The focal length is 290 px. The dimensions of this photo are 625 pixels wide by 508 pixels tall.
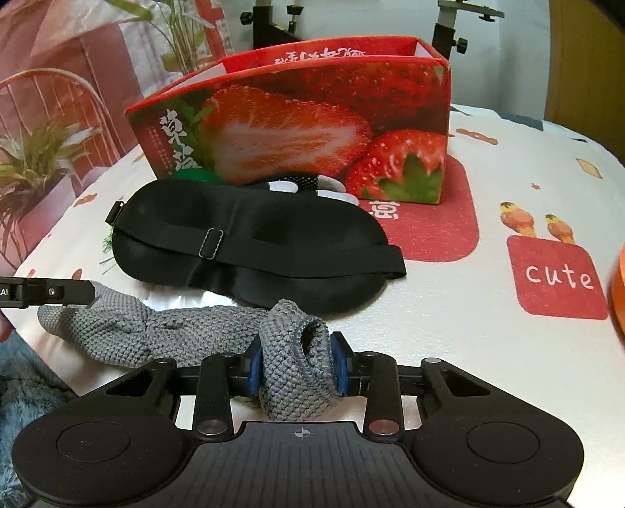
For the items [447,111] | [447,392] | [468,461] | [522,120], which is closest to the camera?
[468,461]

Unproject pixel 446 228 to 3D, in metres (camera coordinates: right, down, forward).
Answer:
(0.122, -0.036, 0.217)

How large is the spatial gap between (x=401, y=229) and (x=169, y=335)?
189mm

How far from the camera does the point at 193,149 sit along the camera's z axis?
0.855ft

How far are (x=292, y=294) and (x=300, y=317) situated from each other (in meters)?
0.055

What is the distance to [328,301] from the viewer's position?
0.603 ft

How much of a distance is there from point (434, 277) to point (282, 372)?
0.433 feet

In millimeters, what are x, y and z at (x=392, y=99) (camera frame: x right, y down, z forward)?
(68, -125, 176)

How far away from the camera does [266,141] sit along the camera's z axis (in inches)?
9.24

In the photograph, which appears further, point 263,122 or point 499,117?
point 499,117

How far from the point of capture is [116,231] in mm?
218

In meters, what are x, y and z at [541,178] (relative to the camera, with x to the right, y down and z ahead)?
(0.279, -0.108, 0.234)

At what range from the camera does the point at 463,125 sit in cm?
33.9

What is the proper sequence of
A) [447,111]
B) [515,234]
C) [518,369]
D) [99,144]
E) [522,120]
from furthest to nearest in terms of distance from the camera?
1. [99,144]
2. [522,120]
3. [515,234]
4. [447,111]
5. [518,369]

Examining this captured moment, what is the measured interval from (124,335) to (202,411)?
150 mm

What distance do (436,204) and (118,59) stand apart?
0.690 meters

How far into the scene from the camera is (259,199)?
0.701ft

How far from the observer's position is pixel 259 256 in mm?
196

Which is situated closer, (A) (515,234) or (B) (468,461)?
(B) (468,461)

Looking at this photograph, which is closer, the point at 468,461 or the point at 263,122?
the point at 468,461

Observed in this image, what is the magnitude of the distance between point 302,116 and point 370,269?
0.429 ft

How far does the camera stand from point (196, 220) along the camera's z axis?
215 millimetres

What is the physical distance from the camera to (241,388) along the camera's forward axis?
0.299 feet
